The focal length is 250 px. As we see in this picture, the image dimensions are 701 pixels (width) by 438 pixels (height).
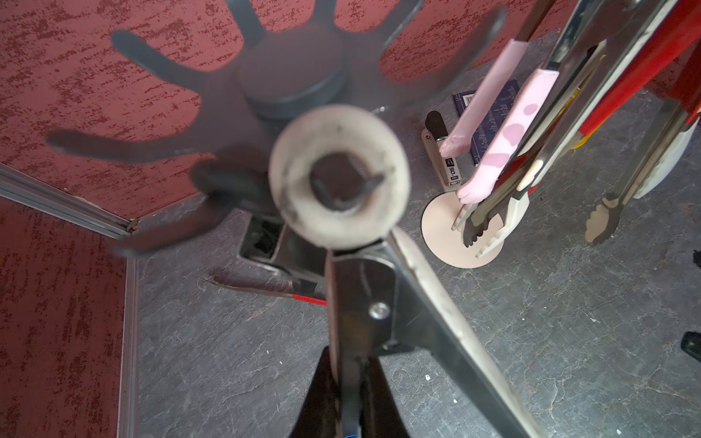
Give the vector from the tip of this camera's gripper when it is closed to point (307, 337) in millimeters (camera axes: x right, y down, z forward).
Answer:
(-68, 139, 321)

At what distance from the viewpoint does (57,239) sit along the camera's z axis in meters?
0.468

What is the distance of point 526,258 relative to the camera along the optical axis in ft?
1.353

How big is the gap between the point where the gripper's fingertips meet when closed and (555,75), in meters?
0.178

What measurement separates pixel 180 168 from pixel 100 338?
13.61 inches

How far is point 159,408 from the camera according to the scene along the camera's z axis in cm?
40.8

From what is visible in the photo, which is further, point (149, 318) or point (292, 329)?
point (149, 318)

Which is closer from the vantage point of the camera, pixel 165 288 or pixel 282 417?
pixel 282 417

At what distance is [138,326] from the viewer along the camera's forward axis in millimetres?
472

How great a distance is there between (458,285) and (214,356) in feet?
1.423

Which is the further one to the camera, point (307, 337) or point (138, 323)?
point (138, 323)

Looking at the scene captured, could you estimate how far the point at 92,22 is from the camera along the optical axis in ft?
1.019

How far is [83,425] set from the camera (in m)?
0.406

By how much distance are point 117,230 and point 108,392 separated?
0.313 meters

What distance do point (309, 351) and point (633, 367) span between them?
0.461 meters

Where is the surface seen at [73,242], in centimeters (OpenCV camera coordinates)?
(-55.2, 4.7, 49.4)

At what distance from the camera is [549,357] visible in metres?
0.356

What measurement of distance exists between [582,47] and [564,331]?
15.40 inches

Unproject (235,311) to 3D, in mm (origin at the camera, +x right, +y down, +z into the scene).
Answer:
(-206, 162, 453)

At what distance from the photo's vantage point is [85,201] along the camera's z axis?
1.686 ft

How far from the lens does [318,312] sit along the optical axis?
0.430 m

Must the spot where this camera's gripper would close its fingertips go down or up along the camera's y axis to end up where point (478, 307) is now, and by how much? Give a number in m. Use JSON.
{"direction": "down", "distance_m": 0.085}

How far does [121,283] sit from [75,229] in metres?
0.136

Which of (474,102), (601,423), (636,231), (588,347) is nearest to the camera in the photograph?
(474,102)

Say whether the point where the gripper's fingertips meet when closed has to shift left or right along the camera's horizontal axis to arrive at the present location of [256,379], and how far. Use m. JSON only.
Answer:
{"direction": "left", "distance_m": 0.150}

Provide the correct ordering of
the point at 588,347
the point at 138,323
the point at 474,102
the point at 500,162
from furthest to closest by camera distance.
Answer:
1. the point at 138,323
2. the point at 588,347
3. the point at 474,102
4. the point at 500,162

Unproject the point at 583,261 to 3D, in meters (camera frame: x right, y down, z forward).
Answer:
(0.383, 0.068, 0.398)
